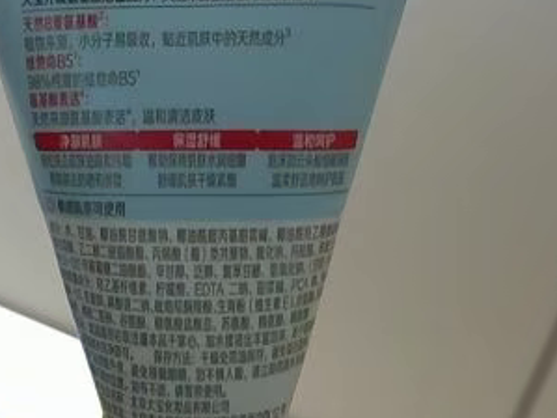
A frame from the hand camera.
The z-distance from the camera to pixel (278, 351) is 11.3 cm.
The straight-line distance between pixel (230, 38) and pixel (472, 222) is 40.5 cm.
The distance from pixel (278, 351) to pixel (297, 51) is 4.6 cm.
Between pixel (258, 77) and pixel (12, 284), the greater distance from the camera belongs to pixel (12, 284).
